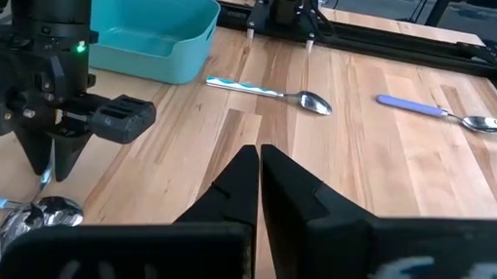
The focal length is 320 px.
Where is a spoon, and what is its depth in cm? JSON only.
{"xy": [307, 99], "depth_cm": 43.7}
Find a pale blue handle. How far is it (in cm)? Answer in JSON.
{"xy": [387, 99], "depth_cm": 46.0}
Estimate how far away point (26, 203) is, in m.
0.290
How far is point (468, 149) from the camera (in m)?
0.398
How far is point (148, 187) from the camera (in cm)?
31.7
